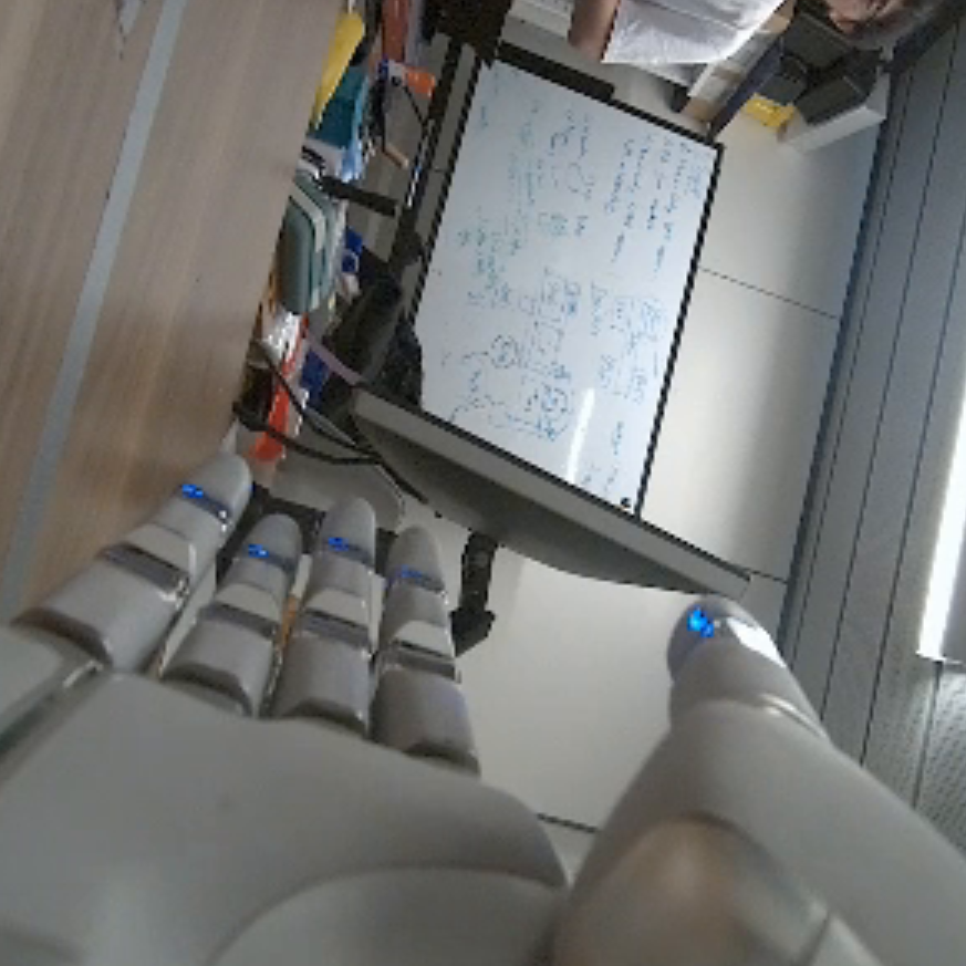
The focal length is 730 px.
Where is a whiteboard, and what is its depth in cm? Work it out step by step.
Pixel: (559, 277)
Endpoints: (434, 254), (683, 313)
Size in pixels = √((683 − 434)² + (313 − 254)²) = 256 px
Actual size ≈ 75.5 cm
Distance from the camera = focal length × actual size ÷ size in pixels = 730 × 75.5 ÷ 256 = 215.3 cm
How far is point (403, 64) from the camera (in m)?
1.220
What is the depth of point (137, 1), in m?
0.239
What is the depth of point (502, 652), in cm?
232.6
